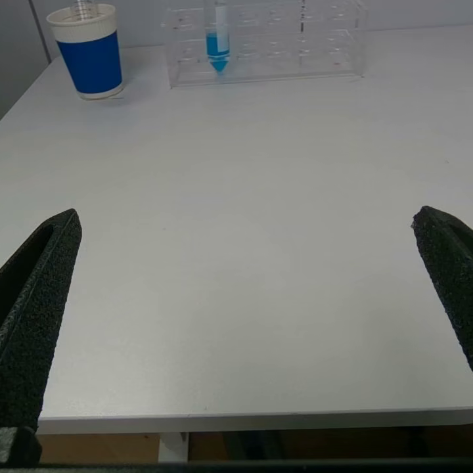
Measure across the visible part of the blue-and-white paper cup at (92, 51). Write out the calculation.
Real size ≈ 6.4 cm
Opposite edges: (62, 55), (118, 49)
Size in pixels = √((118 − 62)² + (55 − 49)²) = 56 px
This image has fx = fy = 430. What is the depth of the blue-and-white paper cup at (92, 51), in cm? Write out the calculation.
Distance from the camera = focal length × real size / size in pixels = 430 × 6.4 / 56 = 49.1 cm
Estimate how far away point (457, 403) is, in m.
0.209
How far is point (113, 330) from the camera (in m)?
0.260
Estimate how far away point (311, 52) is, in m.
0.554
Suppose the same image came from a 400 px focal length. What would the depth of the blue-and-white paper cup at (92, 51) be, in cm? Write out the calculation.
Distance from the camera = focal length × real size / size in pixels = 400 × 6.4 / 56 = 45.7 cm
